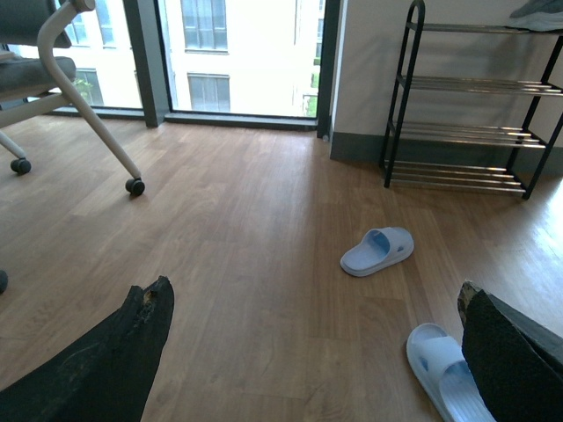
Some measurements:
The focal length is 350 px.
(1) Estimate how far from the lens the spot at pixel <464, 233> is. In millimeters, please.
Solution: About 977 mm.
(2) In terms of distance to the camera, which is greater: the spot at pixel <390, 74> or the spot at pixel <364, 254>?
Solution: The spot at pixel <390, 74>.
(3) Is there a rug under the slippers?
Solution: No, just bare floor.
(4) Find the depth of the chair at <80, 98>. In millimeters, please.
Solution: About 895 mm.
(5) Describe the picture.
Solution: Two light blue slippers lie on a wood-look floor between dark gripper fingers, with a black metal rack, large windows and part of a wheeled chair behind them.
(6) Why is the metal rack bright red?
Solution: The metal rack is black, not bright red.
